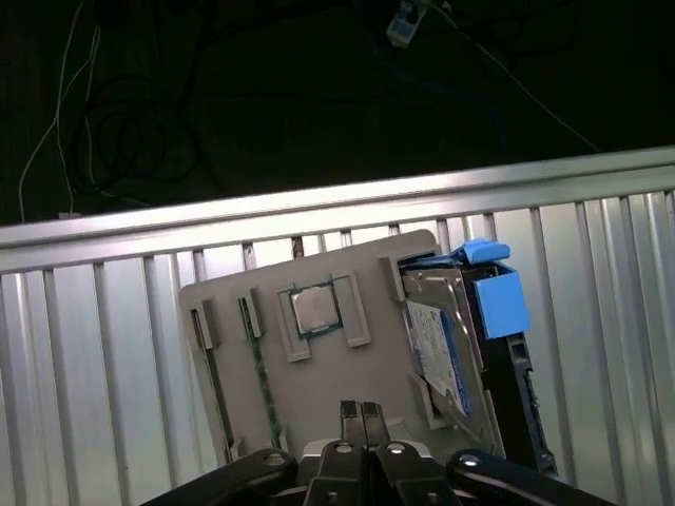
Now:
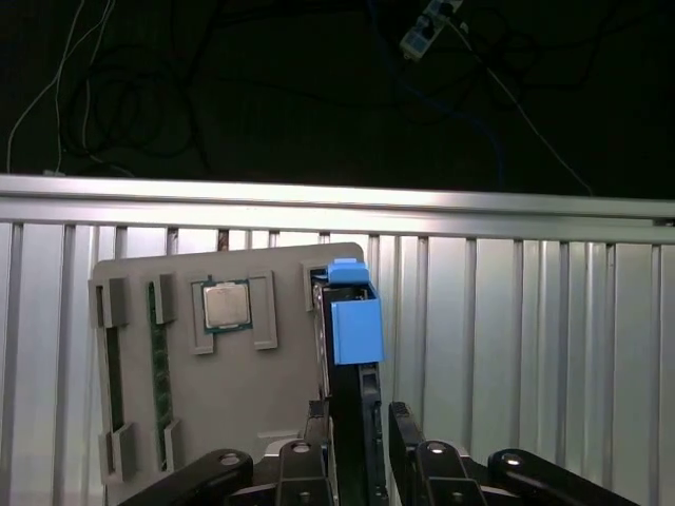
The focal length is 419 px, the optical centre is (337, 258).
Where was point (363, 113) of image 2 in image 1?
[361, 107]
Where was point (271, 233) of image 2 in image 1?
[342, 233]
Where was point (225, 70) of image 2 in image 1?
[218, 86]
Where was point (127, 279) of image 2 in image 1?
[213, 300]
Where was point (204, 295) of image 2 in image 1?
[292, 303]
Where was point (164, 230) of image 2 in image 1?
[238, 247]
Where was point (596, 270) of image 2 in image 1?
[658, 218]
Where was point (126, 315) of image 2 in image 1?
[218, 335]
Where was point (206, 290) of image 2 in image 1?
[294, 297]
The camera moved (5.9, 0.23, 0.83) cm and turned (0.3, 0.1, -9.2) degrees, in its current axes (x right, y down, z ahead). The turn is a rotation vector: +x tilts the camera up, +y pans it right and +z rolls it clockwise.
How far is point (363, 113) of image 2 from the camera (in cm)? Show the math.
In image 1: (361, 107)
Lens distortion: small
Corrected for the turn = (361, 107) rotated by (-0.3, -0.1, 9.2) degrees = (384, 115)
Disparity in x = 384 - 363 = 21 px
Pixels from centre = 384 - 337 = 47 px
Depth = (focal length · move right - pixels from centre · move ahead) / disparity = (419 · 5.9 - 47 · 0.83) / 21 = (2472.1 - 39.01) / 21 = 2433.09 / 21 = 115.9 cm
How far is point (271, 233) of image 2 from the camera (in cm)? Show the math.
In image 1: (342, 233)
Lens distortion: small
Corrected for the turn = (342, 233) rotated by (-0.3, -0.1, 9.2) degrees = (345, 236)
Disparity in x = 345 - 271 = 74 px
Pixels from centre = 345 - 337 = 8 px
Depth = (focal length · move right - pixels from centre · move ahead) / disparity = (419 · 5.9 - 8 · 0.83) / 74 = (2472.1 - 6.64) / 74 = 2465.46 / 74 = 33.3 cm
